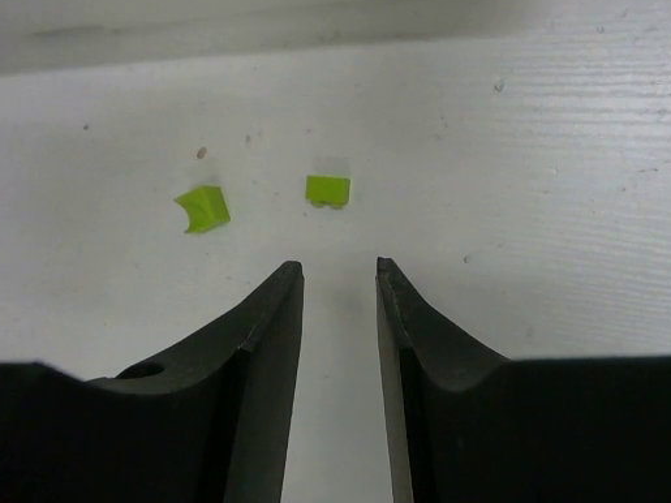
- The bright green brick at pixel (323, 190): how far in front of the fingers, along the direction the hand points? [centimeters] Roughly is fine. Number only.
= 5
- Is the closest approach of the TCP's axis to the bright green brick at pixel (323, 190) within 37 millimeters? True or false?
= True.
